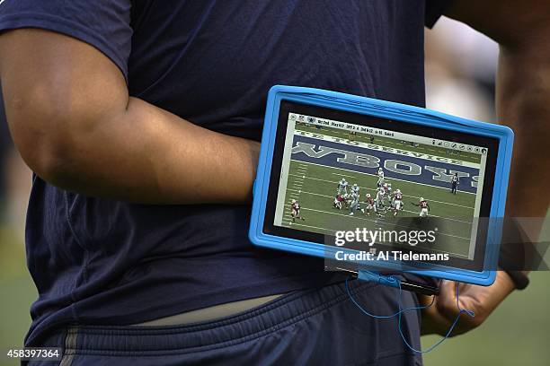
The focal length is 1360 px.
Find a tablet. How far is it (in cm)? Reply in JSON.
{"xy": [380, 186], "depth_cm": 160.8}
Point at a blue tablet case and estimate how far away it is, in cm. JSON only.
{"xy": [384, 114], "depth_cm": 159.6}
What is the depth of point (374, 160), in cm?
160.4
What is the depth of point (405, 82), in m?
1.798
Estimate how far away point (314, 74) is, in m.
1.647
